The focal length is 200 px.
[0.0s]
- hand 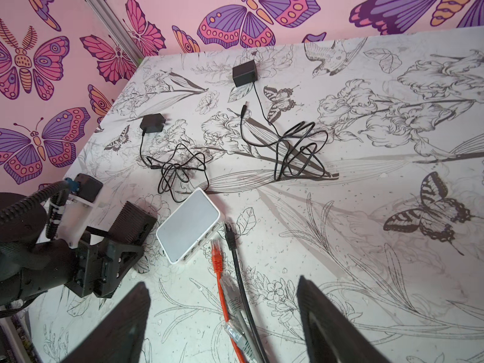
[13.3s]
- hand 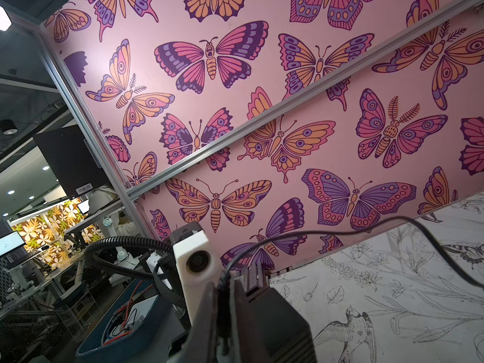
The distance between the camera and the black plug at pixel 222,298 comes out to 8.9 centimetres.
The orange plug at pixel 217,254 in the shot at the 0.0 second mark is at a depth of 29.5 centimetres.
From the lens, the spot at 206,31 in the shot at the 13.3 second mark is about 54.7 centimetres away.
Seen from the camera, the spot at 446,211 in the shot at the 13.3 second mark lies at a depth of 52.2 centimetres.
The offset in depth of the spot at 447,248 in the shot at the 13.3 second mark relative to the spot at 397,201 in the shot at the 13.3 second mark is -17.4 centimetres.
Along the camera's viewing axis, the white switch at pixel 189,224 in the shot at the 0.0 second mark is 31.6 centimetres out.
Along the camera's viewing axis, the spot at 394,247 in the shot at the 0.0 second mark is 25.2 centimetres out.
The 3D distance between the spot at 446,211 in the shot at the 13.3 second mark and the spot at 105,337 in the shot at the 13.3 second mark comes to 100.4 centimetres.
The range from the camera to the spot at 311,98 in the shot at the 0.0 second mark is 37.5 centimetres.
